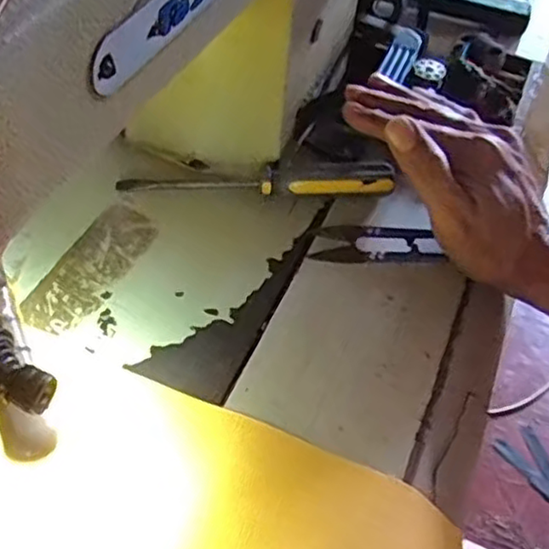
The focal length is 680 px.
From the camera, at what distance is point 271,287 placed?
1.269 feet

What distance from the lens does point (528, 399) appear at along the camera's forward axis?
4.165 ft

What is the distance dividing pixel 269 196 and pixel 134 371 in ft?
0.470

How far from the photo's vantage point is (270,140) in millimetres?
413

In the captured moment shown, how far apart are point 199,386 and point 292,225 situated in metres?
0.126

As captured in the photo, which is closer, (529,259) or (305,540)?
(305,540)

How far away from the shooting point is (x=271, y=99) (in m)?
0.391

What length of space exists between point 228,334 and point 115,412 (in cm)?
7.3

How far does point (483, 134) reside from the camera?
0.375 m

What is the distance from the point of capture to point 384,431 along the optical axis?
0.334 metres

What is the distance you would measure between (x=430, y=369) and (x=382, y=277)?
6.3 centimetres

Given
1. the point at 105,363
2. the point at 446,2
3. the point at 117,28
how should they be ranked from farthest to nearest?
the point at 446,2 > the point at 105,363 > the point at 117,28

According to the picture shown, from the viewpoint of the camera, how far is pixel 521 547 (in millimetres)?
1114

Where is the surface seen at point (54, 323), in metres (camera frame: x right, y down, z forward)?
(-0.116, 0.026, 0.352)

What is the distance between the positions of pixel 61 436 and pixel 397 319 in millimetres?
185

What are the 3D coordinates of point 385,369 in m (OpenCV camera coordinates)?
(0.057, 0.050, 0.357)

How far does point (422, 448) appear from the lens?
13.24 inches

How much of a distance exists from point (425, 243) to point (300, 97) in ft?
0.386

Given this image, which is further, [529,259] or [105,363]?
[529,259]

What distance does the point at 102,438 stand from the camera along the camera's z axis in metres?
0.315

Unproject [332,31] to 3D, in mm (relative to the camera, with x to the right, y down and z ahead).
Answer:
(37, -155, 429)

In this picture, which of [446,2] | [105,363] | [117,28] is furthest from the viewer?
[446,2]

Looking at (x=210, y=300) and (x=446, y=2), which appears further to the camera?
(x=446, y=2)
